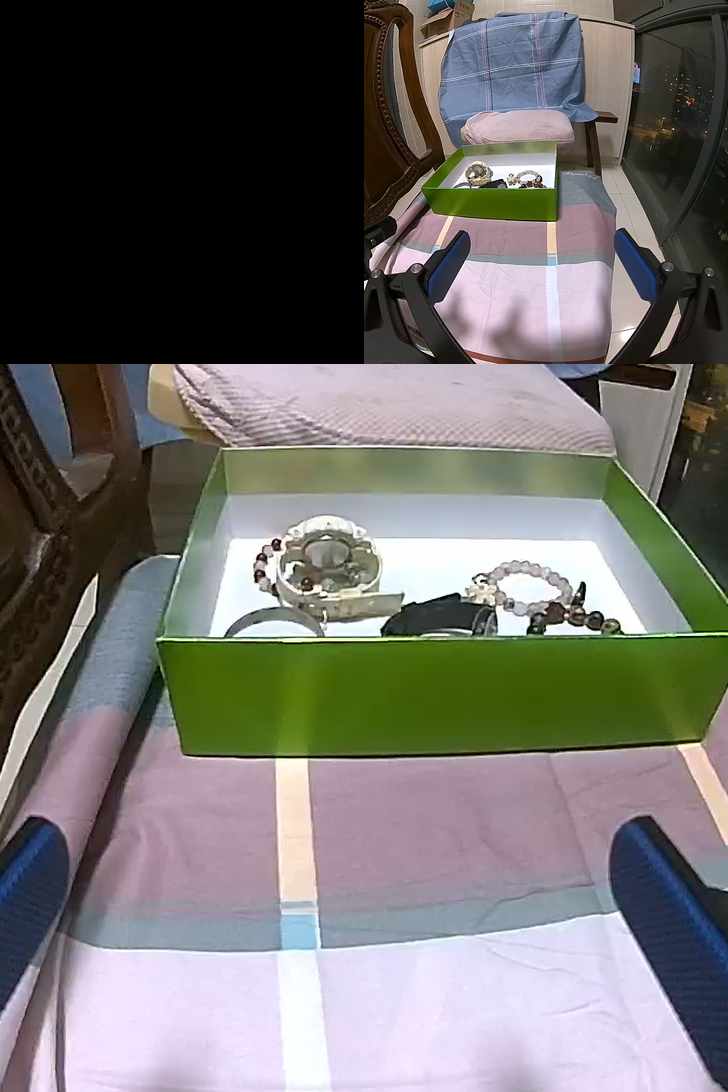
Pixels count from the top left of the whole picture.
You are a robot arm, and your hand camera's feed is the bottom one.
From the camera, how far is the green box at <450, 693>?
28.9 centimetres or so.
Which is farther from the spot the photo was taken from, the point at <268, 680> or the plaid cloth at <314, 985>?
The farther one is the point at <268, 680>.
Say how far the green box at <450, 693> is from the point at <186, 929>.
14.9 centimetres
